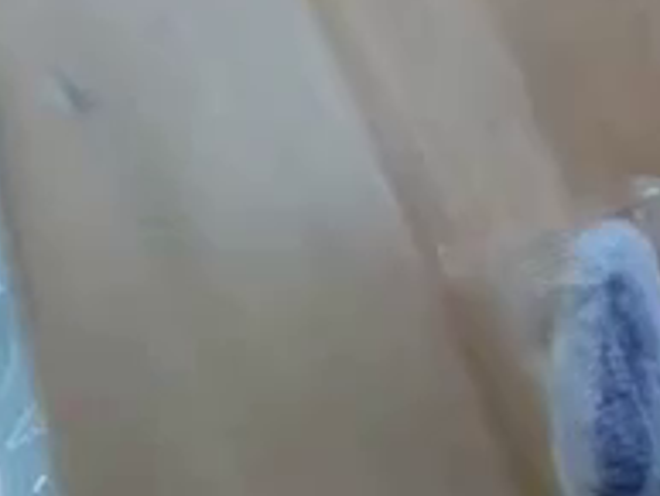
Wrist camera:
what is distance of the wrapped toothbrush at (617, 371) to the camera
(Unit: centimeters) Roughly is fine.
11 cm
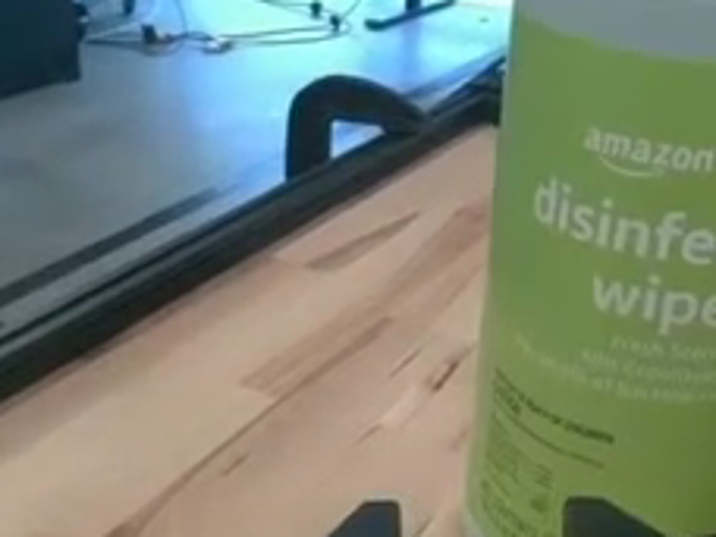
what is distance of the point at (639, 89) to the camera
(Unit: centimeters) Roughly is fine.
24 cm
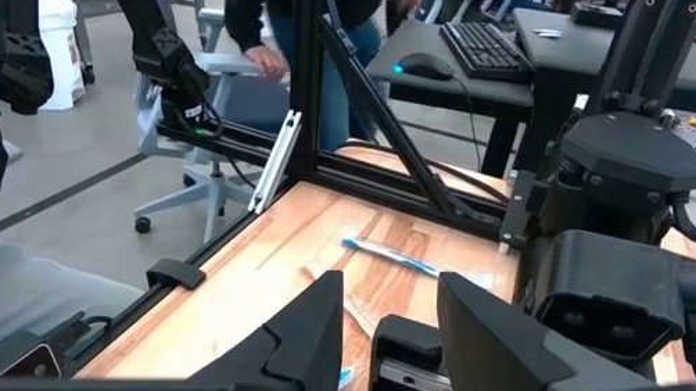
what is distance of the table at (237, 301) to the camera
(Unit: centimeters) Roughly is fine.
46 cm
